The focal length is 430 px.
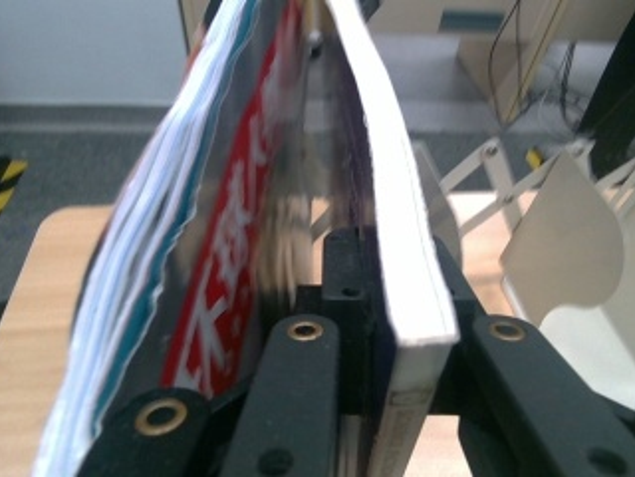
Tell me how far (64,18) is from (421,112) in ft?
4.12

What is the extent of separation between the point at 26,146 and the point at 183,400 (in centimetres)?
174.8

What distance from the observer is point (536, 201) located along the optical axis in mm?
335

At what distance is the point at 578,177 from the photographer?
28.6cm

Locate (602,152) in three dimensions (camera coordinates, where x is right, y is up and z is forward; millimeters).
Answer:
(954, 290, 1397)

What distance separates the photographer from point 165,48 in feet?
4.47

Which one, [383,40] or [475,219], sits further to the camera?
[383,40]

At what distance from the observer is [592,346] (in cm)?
36.1

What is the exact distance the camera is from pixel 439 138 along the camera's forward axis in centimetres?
163.5

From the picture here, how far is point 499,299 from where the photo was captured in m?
0.39

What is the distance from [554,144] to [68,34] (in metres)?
1.74

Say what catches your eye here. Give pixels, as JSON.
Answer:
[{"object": "book", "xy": [397, 247]}, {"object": "red-lettered cover", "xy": [211, 289]}]

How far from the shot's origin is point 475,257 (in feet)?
1.39

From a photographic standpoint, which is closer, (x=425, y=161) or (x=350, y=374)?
(x=350, y=374)

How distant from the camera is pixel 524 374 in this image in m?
0.06

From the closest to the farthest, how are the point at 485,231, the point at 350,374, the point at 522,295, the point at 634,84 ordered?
the point at 350,374 → the point at 522,295 → the point at 485,231 → the point at 634,84

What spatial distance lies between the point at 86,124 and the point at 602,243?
1668mm

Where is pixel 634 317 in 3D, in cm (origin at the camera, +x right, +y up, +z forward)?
(26.9, -6.7, 35.3)
